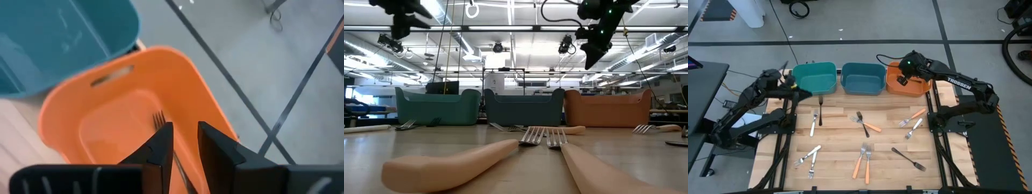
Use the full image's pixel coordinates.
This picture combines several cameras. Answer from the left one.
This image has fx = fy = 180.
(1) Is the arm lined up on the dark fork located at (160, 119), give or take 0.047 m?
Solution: No.
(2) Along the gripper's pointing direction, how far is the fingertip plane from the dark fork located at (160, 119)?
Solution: ~18.5 cm.
